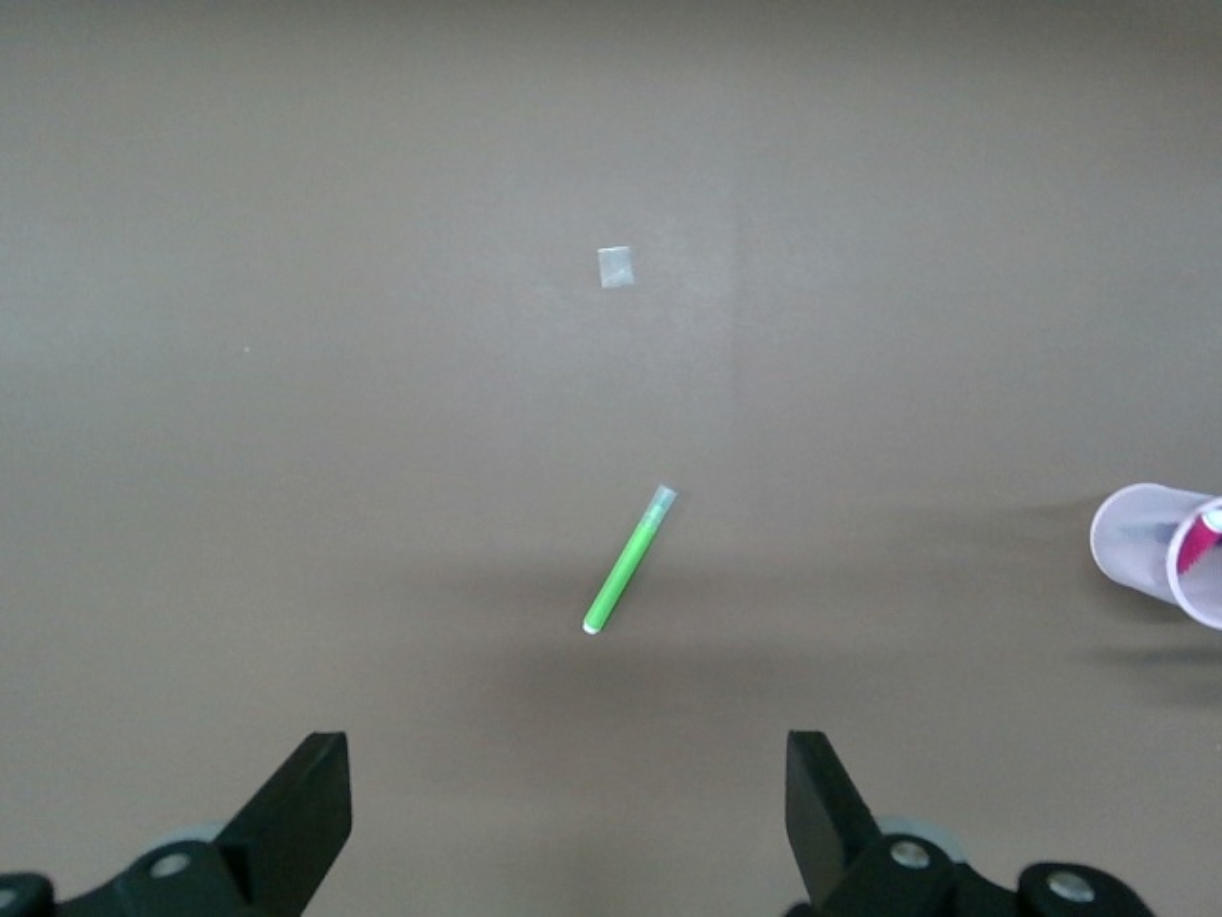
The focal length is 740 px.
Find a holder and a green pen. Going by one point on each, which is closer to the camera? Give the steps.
Holder: pixel (1158, 551), depth ~ 49.9 cm
Green pen: pixel (631, 562), depth ~ 58.6 cm
Depths: 49.9 < 58.6
Answer: holder
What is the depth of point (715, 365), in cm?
57.0
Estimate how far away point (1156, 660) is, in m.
0.579
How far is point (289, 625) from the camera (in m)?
0.609
